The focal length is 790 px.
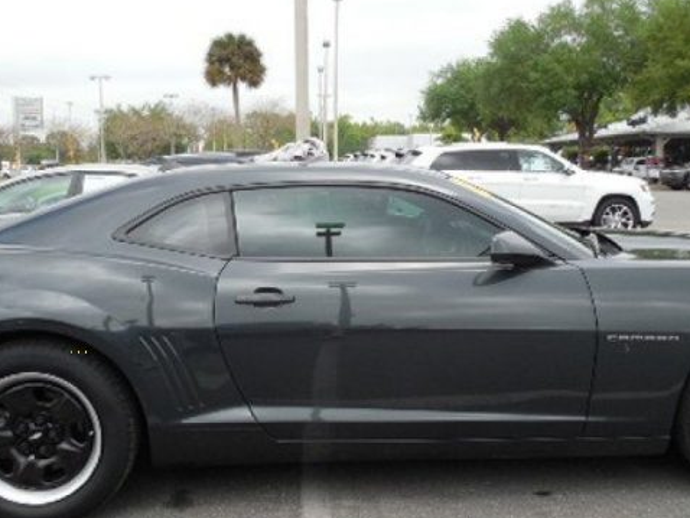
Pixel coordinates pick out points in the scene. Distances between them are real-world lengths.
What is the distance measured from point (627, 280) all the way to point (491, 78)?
1891 inches

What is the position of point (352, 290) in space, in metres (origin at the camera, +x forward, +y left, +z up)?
(3.17, -0.03, -0.13)

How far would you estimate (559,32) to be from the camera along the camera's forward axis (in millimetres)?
46151

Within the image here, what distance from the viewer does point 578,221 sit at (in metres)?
13.2

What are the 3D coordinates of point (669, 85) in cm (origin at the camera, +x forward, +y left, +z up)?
(3694, -1527, 815)

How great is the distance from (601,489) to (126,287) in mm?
2215

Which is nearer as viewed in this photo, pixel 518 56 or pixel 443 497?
pixel 443 497

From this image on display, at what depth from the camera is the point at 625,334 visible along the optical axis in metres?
3.18

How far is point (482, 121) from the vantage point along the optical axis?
7349 cm

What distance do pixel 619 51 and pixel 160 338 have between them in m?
45.9

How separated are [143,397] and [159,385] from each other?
8 centimetres

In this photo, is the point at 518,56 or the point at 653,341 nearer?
the point at 653,341

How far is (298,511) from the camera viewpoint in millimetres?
3264

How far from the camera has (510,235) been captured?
10.6 ft

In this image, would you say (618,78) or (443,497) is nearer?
(443,497)

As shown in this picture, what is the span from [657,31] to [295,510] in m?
39.6

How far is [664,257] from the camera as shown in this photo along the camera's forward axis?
138 inches

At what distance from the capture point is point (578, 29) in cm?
4545

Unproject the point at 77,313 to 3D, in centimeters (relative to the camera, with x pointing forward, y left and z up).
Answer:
(312, 106, -22)

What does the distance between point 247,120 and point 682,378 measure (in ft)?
199

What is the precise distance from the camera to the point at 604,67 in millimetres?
44364
